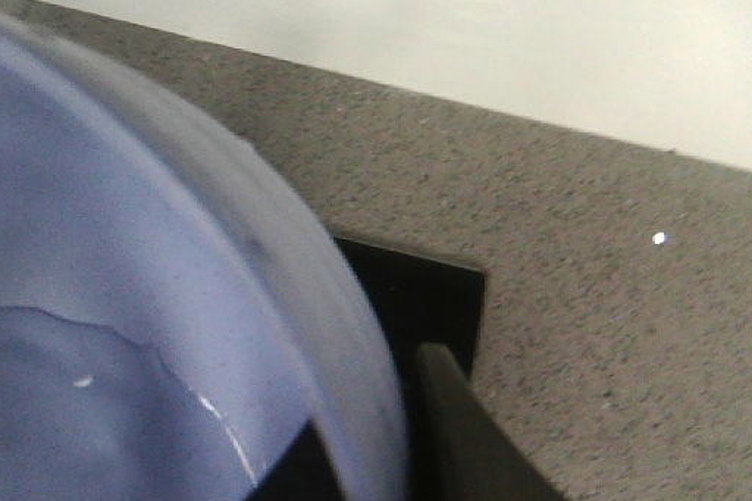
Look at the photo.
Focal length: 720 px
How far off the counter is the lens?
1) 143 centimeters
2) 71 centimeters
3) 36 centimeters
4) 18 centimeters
3
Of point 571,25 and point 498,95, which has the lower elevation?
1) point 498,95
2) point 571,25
1
